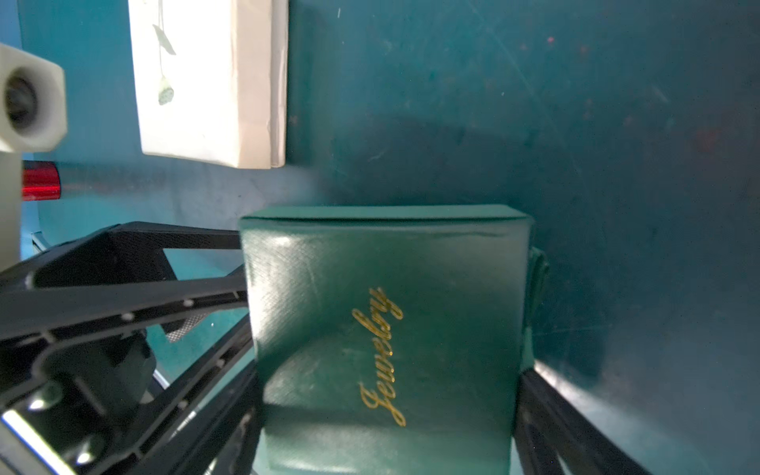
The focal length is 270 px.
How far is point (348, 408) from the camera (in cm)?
8.2
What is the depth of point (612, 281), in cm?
9.4
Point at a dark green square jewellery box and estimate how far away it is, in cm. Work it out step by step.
Pixel: (386, 294)
Opposite edges: (256, 342), (524, 339)
Span in pixels = √((524 - 256)² + (342 - 339)²) = 268 px
Actual span ≈ 7.9 cm
Distance = focal length × actual span / span in pixels = 270 × 7.9 / 268 = 8.0 cm
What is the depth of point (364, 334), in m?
0.08
